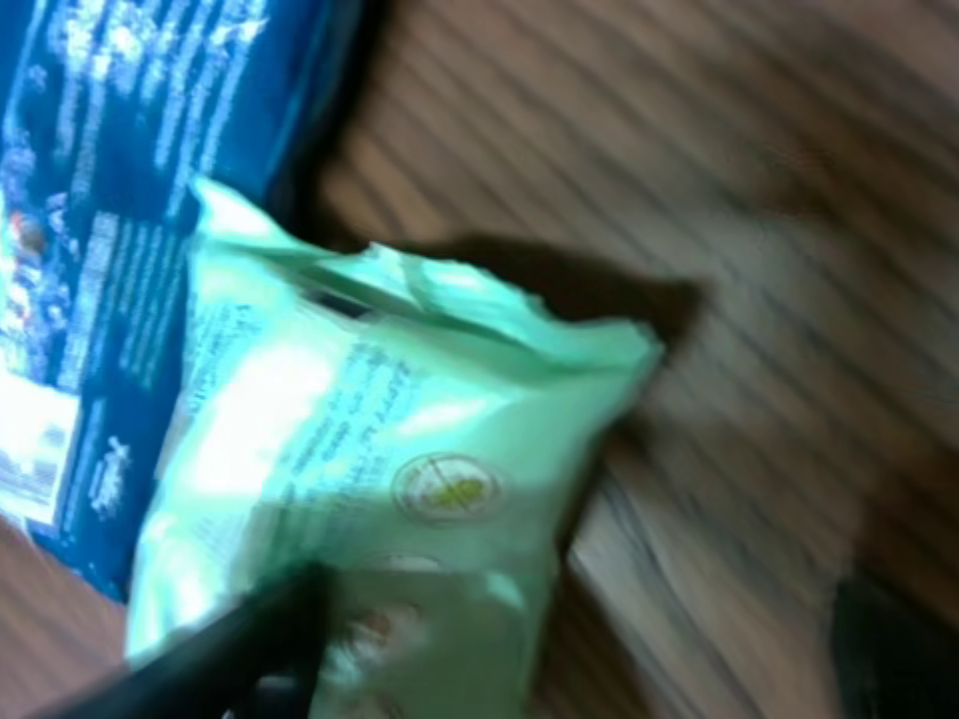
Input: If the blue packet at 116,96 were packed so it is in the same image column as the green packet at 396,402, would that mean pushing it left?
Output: no
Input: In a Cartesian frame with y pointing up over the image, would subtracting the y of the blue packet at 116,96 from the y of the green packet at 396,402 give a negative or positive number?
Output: negative
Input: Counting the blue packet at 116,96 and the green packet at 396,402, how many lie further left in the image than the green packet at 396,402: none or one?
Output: one
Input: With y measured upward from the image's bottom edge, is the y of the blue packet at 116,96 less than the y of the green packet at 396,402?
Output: no
